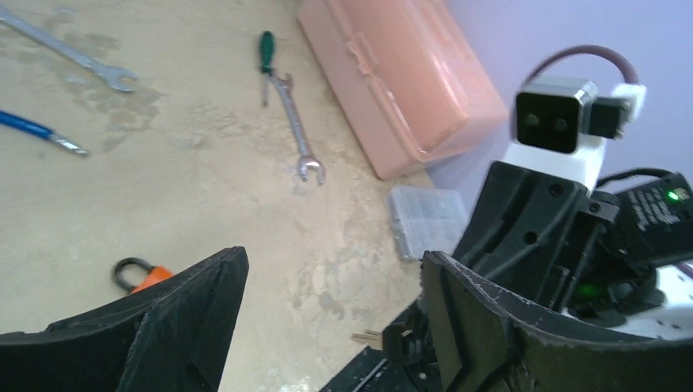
Q1. How far forward along the gripper's axis does the orange padlock sit relative to the gripper's fingertips? Tell me briefly.
A1. The orange padlock is 4.3 inches ahead.

Q2. Gripper needs to go left or right to reach the orange padlock? Tell me briefly.
A2. Left.

Q3. If you want to line up with the shiny wrench at <309, 162>, is it a left or a right move? Tell me briefly.
A3. Going by the photo, left.

Q4. What is the projected distance from the fingertips to the shiny wrench at <309, 162> along the approach direction? Tell me briefly.
A4. About 13.6 inches.

